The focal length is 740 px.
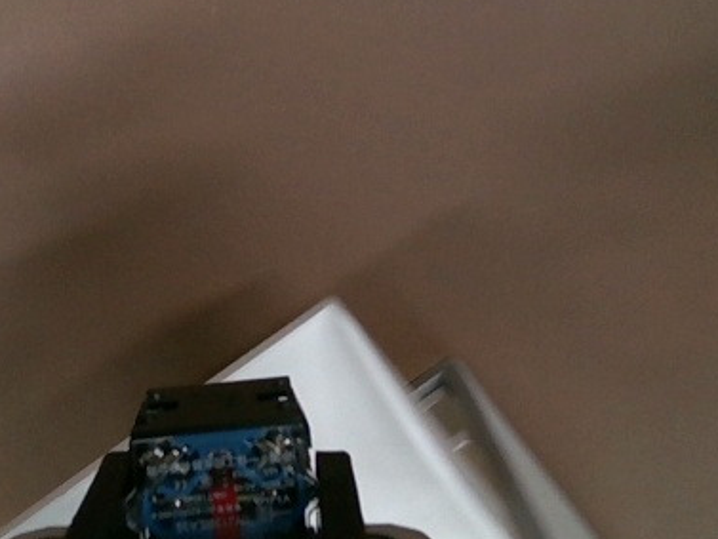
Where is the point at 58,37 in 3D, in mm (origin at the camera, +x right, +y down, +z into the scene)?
(-179, -138, 413)

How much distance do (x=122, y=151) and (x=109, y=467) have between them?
1.076 ft

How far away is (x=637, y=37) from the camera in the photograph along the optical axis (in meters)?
0.448

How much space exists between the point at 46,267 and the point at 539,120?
0.326m

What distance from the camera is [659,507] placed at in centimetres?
56.8

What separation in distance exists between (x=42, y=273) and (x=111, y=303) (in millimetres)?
49

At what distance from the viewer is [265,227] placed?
46.7 cm

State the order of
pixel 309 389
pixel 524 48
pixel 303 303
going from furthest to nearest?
pixel 303 303 > pixel 524 48 > pixel 309 389

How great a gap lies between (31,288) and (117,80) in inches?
5.90

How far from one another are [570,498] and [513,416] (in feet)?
0.268

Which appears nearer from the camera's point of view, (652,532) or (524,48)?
(524,48)

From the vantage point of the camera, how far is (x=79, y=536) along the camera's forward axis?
0.402 feet

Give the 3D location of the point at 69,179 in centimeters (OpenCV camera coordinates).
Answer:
(-18.2, -5.6, 44.4)

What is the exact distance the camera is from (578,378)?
524 mm

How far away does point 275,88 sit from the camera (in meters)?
0.437

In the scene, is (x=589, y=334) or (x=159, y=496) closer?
(x=159, y=496)

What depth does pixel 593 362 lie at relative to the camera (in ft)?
1.711

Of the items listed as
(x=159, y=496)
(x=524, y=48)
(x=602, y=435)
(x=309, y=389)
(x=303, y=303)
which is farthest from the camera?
(x=602, y=435)

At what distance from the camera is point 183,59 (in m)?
0.426

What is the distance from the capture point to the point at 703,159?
478mm

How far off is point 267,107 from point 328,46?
2.02 inches

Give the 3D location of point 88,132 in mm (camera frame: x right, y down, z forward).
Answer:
(-166, -84, 434)
